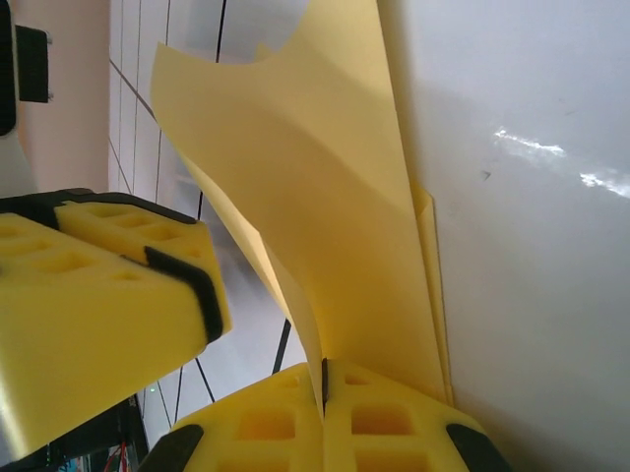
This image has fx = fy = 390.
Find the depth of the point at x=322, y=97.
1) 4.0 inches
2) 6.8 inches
1
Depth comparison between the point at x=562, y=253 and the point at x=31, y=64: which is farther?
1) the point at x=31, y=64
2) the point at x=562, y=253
1
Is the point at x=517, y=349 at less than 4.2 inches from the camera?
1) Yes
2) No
1
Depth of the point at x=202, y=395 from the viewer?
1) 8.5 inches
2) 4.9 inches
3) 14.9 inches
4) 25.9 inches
1
